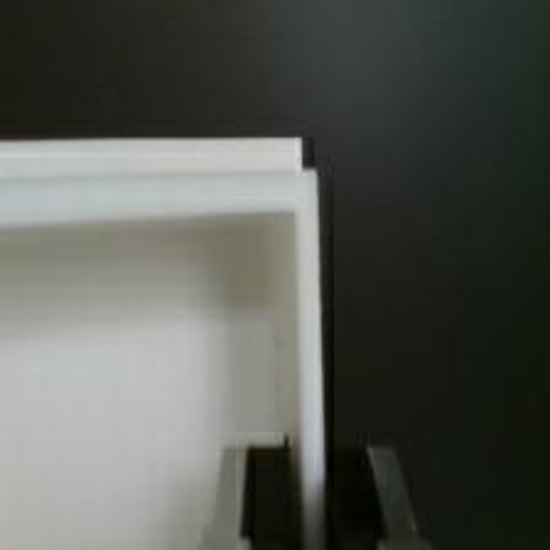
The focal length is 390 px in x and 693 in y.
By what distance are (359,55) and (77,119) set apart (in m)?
0.14

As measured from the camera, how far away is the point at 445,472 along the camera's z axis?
0.23 meters

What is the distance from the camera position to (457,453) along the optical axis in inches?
8.97

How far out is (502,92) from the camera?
223 mm

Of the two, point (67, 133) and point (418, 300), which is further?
point (418, 300)

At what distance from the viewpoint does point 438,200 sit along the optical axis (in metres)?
0.22

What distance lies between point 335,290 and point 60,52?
0.466 feet

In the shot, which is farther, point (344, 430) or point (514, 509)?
point (514, 509)

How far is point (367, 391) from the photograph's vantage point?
21.2 cm

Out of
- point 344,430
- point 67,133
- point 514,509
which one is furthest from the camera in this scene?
point 514,509

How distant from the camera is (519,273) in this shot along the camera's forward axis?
0.23m

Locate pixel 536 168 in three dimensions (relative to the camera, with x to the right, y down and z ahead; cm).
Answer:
(15.3, -3.4, 23.1)

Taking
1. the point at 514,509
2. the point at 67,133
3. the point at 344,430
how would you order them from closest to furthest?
the point at 67,133 → the point at 344,430 → the point at 514,509

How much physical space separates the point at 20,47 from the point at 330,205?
0.475ft

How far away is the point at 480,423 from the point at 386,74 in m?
0.13

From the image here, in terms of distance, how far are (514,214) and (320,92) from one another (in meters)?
0.13

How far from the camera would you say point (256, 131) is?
0.622 feet

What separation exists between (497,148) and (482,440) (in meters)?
0.10

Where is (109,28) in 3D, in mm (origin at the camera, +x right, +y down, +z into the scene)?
(-75, -60, 172)

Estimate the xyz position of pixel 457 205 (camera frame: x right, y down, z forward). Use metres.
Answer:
(0.101, -0.021, 0.219)

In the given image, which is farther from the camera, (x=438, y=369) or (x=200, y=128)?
(x=438, y=369)

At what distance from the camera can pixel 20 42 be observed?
16.3 cm

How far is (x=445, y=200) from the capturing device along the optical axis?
21.7 cm
